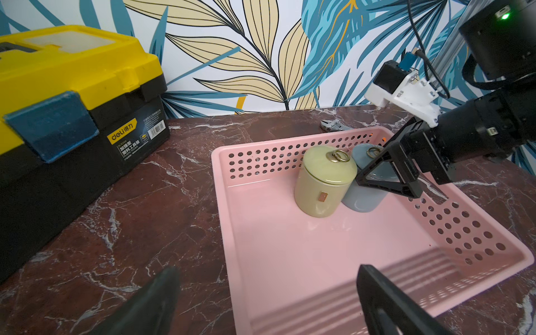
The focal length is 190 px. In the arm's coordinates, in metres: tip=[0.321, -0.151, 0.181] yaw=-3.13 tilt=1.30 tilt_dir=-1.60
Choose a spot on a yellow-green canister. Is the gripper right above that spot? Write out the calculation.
Yellow-green canister: at (328, 172)
Going straight down, the gripper lands at: (249, 333)
Error right in the image ~ 0.095 m
Error up in the image ~ 0.151 m
Image right, in the arm's axes = (cos(yaw), sin(yaw)) = (cos(-3.13), sin(-3.13)) = (-1.000, -0.012)
Image up, in the arm's axes = (-sin(yaw), cos(yaw)) = (0.012, -1.000)
Move = error right * image right + error up * image up = 0.095 * (-1.000, -0.012) + 0.151 * (0.012, -1.000) = (-0.093, -0.152) m
Goal = tip + move = (0.321, -0.151) + (-0.093, -0.152) = (0.228, -0.303) m
Distance to move = sqrt((-0.093)**2 + (-0.152)**2) = 0.178 m
Lined up (within 0.02 m)? 0.178 >= 0.02, so no
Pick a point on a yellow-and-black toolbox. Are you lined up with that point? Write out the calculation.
Yellow-and-black toolbox: at (82, 83)
Going straight down, the gripper lands at: (249, 333)
Error right in the image ~ -0.231 m
Error up in the image ~ 0.205 m
Image right, in the arm's axes = (cos(yaw), sin(yaw)) = (cos(-3.13), sin(-3.13)) = (-1.000, -0.012)
Image up, in the arm's axes = (-sin(yaw), cos(yaw)) = (0.012, -1.000)
Move = error right * image right + error up * image up = -0.231 * (-1.000, -0.012) + 0.205 * (0.012, -1.000) = (0.233, -0.202) m
Goal = tip + move = (0.321, -0.151) + (0.233, -0.202) = (0.554, -0.353) m
Distance to move = sqrt(0.233**2 + (-0.202)**2) = 0.308 m
Lined up (within 0.02 m)? 0.308 >= 0.02, so no
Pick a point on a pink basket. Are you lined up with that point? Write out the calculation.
Pink basket: at (442, 249)
Going straight down, the gripper lands at: (249, 333)
Error right in the image ~ 0.297 m
Error up in the image ~ 0.098 m
Image right, in the arm's axes = (cos(yaw), sin(yaw)) = (cos(-3.13), sin(-3.13)) = (-1.000, -0.012)
Image up, in the arm's axes = (-sin(yaw), cos(yaw)) = (0.012, -1.000)
Move = error right * image right + error up * image up = 0.297 * (-1.000, -0.012) + 0.098 * (0.012, -1.000) = (-0.296, -0.102) m
Goal = tip + move = (0.321, -0.151) + (-0.296, -0.102) = (0.025, -0.253) m
Distance to move = sqrt((-0.296)**2 + (-0.102)**2) = 0.313 m
Lined up (within 0.02 m)? 0.313 >= 0.02, so no
